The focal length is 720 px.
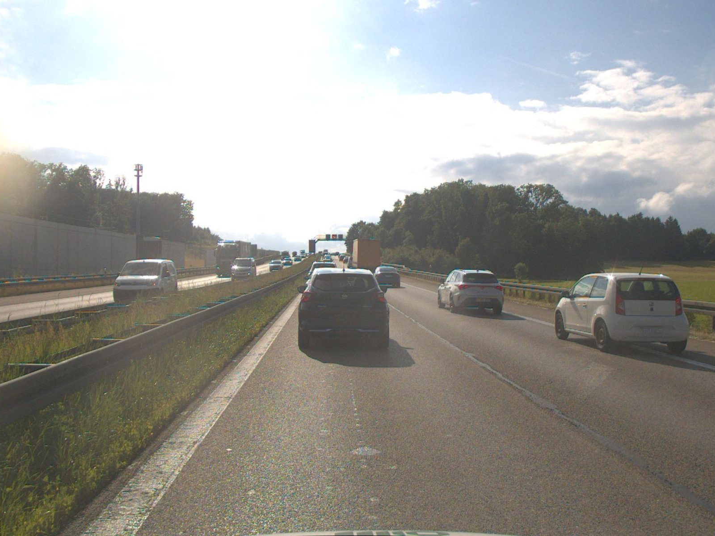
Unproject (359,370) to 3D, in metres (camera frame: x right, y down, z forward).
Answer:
(0.04, 1.47, 10.83)

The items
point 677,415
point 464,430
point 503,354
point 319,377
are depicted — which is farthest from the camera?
point 503,354

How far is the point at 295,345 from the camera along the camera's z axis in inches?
545

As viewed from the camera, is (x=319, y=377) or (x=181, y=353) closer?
(x=181, y=353)

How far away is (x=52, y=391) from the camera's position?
556cm

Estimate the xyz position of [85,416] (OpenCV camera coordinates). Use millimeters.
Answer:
(-2207, 1151, 5839)

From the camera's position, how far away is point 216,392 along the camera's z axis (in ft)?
28.8

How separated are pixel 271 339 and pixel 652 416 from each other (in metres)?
9.08

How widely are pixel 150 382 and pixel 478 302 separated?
58.6 ft

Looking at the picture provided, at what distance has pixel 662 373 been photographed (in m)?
10.9

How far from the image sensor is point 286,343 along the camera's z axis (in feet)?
47.2

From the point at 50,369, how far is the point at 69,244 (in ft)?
225

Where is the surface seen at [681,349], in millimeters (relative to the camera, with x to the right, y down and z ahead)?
(6156, 1487, 13769)

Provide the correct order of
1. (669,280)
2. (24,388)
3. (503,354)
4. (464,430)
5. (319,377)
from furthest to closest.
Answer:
(669,280)
(503,354)
(319,377)
(464,430)
(24,388)

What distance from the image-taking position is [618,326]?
13.4 meters

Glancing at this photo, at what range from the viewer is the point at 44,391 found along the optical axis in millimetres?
5446

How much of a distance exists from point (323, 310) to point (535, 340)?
5.03 m

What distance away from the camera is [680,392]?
30.1 feet

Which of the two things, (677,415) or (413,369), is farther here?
(413,369)

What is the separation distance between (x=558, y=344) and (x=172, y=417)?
9.80 m

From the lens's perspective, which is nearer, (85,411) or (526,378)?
(85,411)

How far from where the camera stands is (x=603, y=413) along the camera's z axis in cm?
768

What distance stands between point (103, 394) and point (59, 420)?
1.09 metres
